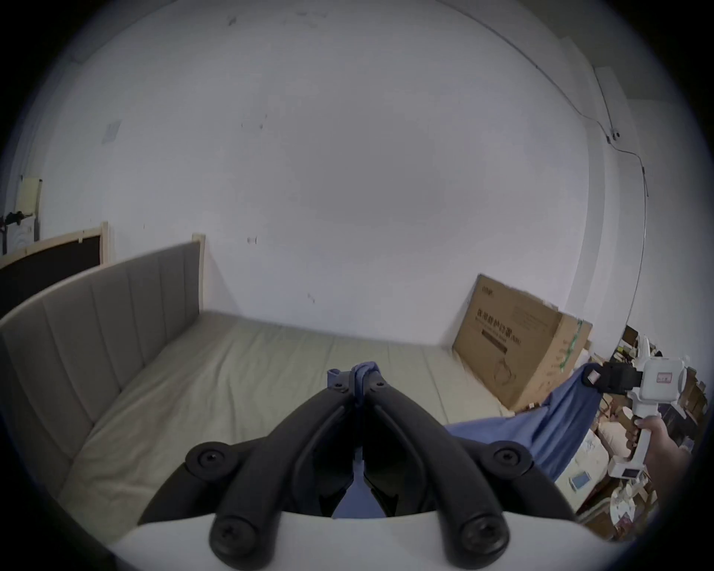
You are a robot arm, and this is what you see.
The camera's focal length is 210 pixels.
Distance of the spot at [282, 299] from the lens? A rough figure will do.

1.02 m

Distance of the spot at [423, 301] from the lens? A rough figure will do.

1.15 m

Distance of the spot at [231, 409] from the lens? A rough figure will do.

0.48 m

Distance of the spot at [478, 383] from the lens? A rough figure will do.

0.90 m

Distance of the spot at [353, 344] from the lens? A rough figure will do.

1.04 m

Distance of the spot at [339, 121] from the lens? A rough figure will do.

0.80 m

